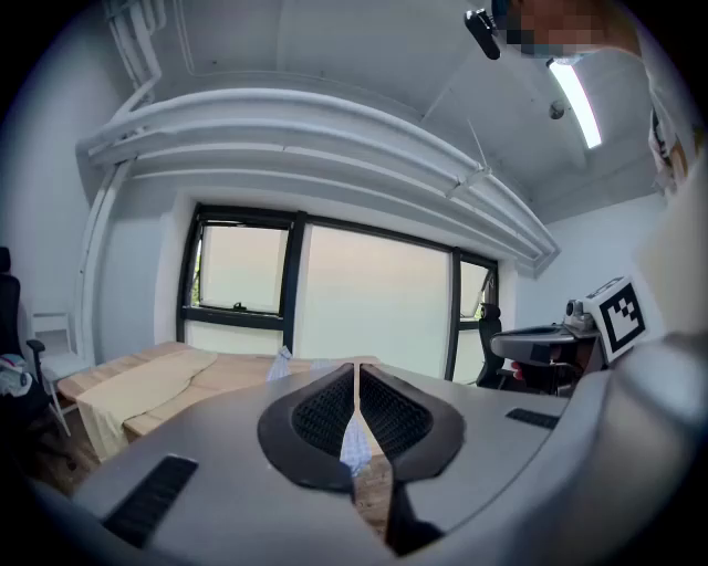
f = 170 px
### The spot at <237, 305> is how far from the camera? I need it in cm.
I'd say 125.3 cm.

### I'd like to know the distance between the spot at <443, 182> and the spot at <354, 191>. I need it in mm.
Best guess: 671 mm.

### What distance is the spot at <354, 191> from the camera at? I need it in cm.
I'd estimate 115.2 cm.

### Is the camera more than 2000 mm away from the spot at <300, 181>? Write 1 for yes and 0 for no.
0

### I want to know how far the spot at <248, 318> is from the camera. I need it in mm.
Roughly 1130 mm from the viewpoint.

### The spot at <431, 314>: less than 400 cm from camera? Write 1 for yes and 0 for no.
1

